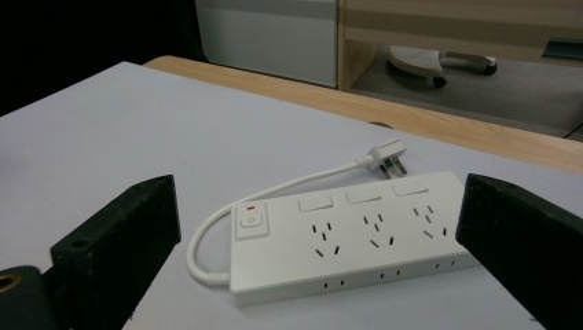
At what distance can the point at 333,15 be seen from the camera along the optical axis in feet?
4.556

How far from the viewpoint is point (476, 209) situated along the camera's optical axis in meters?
0.086

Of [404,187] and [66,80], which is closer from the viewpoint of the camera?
[404,187]

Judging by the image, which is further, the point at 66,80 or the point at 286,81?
the point at 66,80

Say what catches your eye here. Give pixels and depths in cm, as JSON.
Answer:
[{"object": "power strip", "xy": [344, 238], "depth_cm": 23.8}]

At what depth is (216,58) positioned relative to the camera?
1.873 metres

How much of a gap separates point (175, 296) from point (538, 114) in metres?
1.765

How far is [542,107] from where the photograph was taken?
1448mm

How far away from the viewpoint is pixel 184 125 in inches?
16.84

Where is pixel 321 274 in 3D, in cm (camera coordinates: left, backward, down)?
(-2.2, -21.8, 8.0)

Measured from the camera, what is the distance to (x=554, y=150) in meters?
0.355

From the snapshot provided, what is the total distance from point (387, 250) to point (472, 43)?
130.6cm

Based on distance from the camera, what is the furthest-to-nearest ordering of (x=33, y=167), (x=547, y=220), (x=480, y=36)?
(x=480, y=36), (x=33, y=167), (x=547, y=220)

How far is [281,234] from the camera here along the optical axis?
0.246m

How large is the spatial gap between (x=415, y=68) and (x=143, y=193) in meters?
1.866

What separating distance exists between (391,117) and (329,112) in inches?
3.62

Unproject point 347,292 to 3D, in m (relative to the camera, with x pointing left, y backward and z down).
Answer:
(-0.043, -0.230, 0.099)

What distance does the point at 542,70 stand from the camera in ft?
5.644
